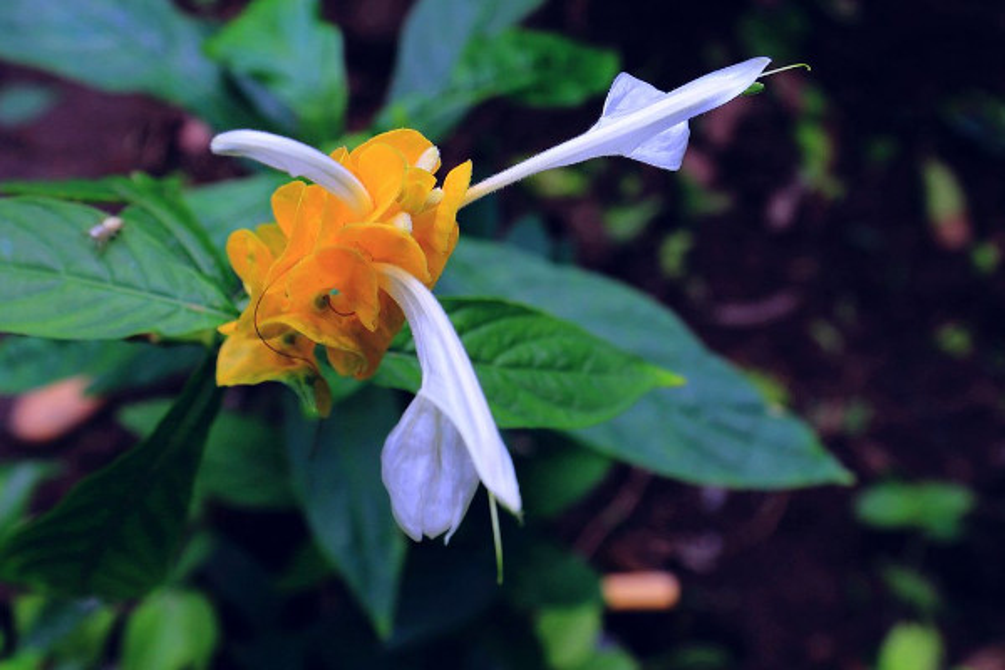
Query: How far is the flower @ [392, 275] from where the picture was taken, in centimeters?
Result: Approximately 20.1 cm.
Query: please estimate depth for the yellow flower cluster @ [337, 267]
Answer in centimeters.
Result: Close to 20.3 cm.
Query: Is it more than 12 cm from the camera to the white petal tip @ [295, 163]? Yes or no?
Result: Yes.
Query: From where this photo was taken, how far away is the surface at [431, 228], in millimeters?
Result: 205 mm, roughly.
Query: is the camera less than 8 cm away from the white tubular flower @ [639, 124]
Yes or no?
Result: No.
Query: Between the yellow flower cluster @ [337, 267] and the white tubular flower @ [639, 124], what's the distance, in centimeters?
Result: Roughly 5.2 cm.
